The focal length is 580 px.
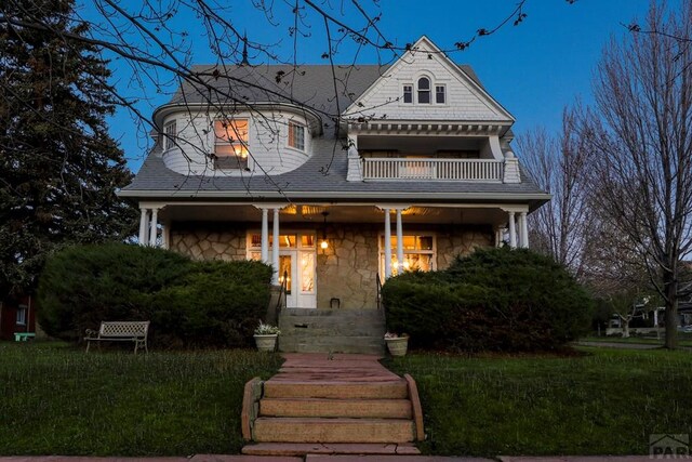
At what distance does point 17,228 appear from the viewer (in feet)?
65.4

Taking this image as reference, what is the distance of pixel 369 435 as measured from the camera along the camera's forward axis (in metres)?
5.75

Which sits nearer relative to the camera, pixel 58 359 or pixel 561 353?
pixel 58 359

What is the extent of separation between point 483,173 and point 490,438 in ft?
38.7

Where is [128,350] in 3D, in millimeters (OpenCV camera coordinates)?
(-4321, 2359, 11461)

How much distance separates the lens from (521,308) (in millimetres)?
11133

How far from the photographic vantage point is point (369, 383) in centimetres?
698

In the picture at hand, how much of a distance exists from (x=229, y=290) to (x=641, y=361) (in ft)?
24.8

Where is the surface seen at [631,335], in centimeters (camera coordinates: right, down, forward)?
(2000, 733, 4041)

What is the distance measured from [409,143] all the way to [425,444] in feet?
43.3

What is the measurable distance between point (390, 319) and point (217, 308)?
3.42 m

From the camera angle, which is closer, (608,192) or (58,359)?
(58,359)

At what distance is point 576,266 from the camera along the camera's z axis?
73.9ft

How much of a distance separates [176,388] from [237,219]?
35.8 ft

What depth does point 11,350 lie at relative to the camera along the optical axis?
40.7 ft

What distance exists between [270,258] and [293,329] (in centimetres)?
494

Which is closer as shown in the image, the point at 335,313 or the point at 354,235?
the point at 335,313

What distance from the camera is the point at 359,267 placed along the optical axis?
1758 cm

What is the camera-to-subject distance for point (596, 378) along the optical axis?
762cm

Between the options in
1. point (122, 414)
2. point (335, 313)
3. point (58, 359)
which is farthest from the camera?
point (335, 313)

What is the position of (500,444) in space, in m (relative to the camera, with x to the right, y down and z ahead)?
(1.47, 2.03, 5.50)

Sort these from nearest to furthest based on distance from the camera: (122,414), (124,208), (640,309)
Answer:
1. (122,414)
2. (124,208)
3. (640,309)

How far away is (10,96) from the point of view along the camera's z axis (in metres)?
6.90
